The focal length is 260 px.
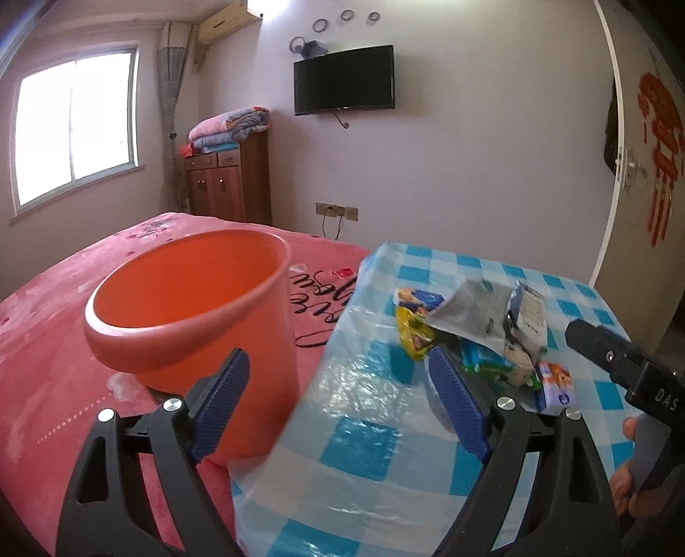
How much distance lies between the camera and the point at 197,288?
0.307 meters

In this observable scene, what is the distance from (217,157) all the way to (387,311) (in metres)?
2.055

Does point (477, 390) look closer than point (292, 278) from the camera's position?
Yes

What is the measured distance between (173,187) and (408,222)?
2311 mm

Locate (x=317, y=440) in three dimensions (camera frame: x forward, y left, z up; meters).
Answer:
(0.195, 0.018, -0.138)

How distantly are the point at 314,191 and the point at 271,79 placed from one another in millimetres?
1025

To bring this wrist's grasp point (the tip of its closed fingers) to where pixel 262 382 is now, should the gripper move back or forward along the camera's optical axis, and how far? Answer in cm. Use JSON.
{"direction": "forward", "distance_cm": 6.9}

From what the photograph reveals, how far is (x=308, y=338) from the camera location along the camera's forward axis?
482mm

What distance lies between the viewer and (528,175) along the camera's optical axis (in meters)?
1.077

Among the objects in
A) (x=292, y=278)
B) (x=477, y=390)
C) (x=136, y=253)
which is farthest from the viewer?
(x=136, y=253)

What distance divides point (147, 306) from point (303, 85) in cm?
177.3

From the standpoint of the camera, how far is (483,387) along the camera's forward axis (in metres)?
0.078

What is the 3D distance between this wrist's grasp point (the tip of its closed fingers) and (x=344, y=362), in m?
0.158

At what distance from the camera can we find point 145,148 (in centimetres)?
180.1

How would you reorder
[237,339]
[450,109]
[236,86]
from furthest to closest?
[236,86], [450,109], [237,339]

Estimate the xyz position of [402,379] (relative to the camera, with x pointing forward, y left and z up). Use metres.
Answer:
(0.257, -0.068, -0.105)

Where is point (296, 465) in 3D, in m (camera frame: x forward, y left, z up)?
(0.172, 0.034, -0.150)

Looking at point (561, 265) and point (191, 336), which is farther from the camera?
point (561, 265)

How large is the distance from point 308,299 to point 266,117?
178.8 centimetres

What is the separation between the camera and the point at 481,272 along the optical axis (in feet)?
1.558

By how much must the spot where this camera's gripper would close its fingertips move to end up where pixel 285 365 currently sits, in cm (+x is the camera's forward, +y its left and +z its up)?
(9.6, 4.8, -4.3)

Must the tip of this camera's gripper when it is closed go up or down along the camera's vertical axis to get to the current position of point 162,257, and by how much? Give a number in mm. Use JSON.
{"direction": "up", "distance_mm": 63}

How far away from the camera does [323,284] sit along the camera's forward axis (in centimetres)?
64.6

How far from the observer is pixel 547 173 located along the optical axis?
3.316ft

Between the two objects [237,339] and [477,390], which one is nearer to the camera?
[477,390]

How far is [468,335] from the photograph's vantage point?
0.808ft

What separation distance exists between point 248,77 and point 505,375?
2.511 meters
